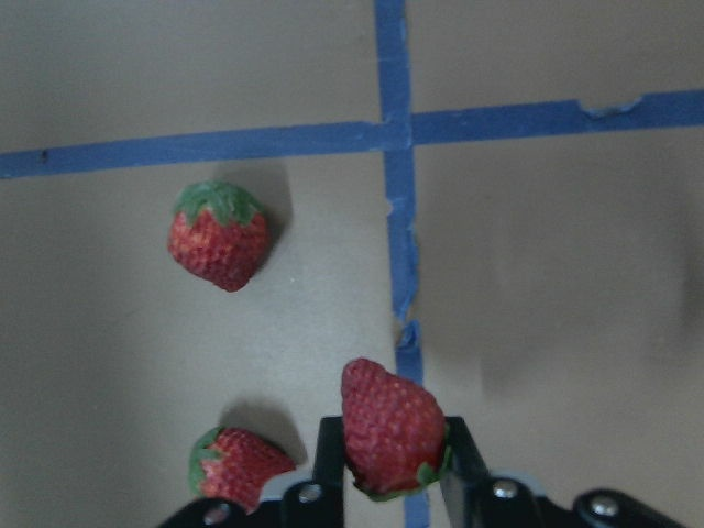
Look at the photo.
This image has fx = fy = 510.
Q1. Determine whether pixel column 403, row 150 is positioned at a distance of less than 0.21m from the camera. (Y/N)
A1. Y.

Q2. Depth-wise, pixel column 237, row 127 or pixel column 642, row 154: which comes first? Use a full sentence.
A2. Weighing pixel column 237, row 127 against pixel column 642, row 154 for camera distance, the nearer is pixel column 642, row 154.

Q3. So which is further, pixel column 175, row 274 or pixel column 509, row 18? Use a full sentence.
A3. Measured from the camera, the farther of pixel column 175, row 274 and pixel column 509, row 18 is pixel column 175, row 274.

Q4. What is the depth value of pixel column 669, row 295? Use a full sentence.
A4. In camera coordinates, pixel column 669, row 295 has a depth of 0.150m.

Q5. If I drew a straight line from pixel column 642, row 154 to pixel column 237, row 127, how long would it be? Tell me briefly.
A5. Straight-line distance, pixel column 642, row 154 to pixel column 237, row 127: 0.124m.

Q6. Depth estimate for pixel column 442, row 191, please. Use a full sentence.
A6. Along the camera's viewing axis, pixel column 442, row 191 is 0.159m out.

